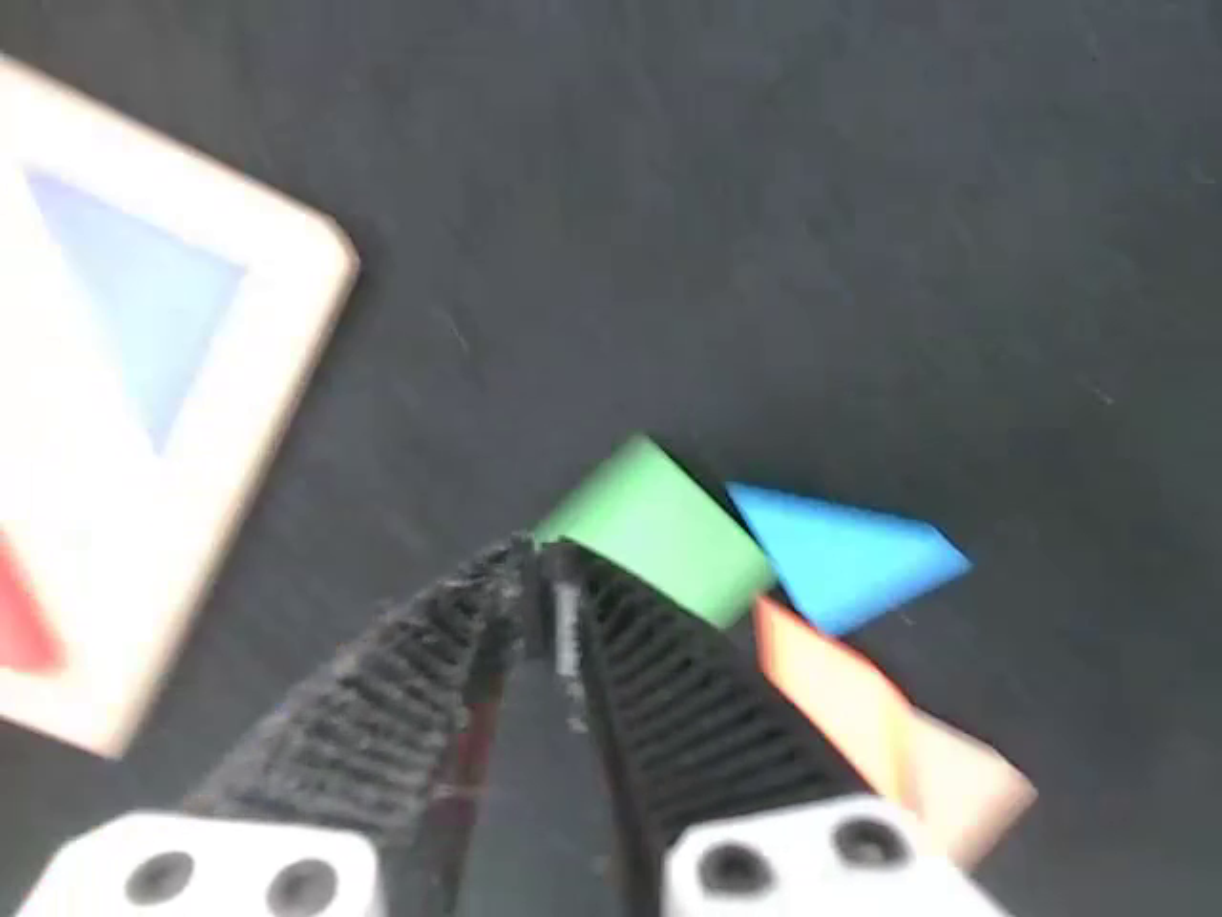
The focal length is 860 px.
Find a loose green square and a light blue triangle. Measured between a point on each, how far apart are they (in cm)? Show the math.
Loose green square: pixel (659, 526), depth ≈ 17.6 cm
Light blue triangle: pixel (841, 554), depth ≈ 18.3 cm
Gap in the image plane ≈ 3.9 cm
Depth gap = 18.3 - 17.6 = 0.7 cm
Straight-line distance = √(gap in the image plane² + depth gap²) = √(3.9² + 0.7²) = 4.0 cm
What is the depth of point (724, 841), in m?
0.076
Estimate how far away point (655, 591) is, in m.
0.116
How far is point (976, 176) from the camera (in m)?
0.182
